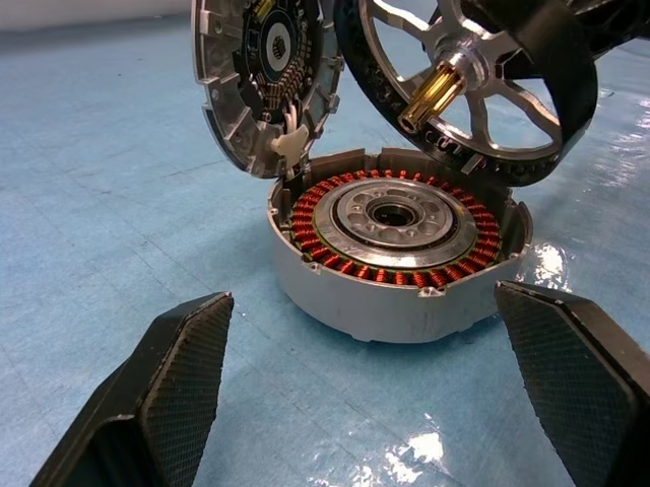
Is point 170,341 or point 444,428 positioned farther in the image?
point 444,428

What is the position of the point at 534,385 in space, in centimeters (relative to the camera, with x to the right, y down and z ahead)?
(4.7, 2.9, 8.7)

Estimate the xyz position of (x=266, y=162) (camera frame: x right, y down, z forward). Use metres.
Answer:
(-0.020, -0.032, 0.138)

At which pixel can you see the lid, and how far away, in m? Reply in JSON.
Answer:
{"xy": [266, 76], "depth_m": 0.132}

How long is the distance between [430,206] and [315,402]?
0.269 ft

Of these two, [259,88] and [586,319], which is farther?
[259,88]

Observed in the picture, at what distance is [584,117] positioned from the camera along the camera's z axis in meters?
0.105

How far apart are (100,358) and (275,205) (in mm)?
76

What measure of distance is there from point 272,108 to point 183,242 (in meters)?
0.068

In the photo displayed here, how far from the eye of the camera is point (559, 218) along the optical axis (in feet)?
0.646

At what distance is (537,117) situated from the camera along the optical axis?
119 millimetres

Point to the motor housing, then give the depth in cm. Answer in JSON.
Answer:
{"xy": [396, 249], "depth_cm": 13.0}

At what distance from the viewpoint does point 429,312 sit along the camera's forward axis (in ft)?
0.370

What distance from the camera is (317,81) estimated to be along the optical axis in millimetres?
157

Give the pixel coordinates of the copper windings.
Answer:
(334,263)

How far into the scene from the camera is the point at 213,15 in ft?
0.313

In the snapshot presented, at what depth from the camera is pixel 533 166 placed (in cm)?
13.2

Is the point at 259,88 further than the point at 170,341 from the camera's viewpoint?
Yes

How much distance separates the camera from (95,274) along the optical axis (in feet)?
0.493

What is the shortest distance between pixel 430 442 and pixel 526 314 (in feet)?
0.154
